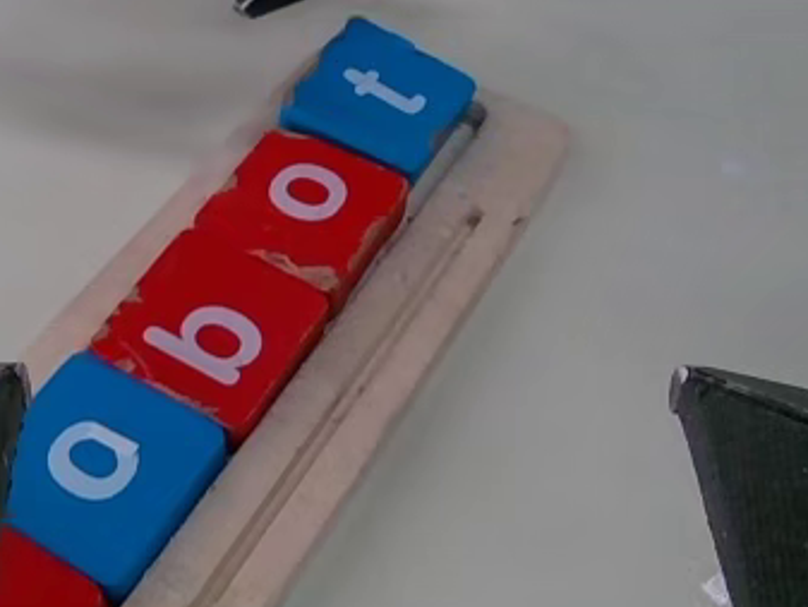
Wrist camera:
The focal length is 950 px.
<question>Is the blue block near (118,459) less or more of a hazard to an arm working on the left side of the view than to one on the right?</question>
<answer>More</answer>
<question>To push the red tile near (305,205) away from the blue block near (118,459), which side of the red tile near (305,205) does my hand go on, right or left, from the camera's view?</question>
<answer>Left</answer>
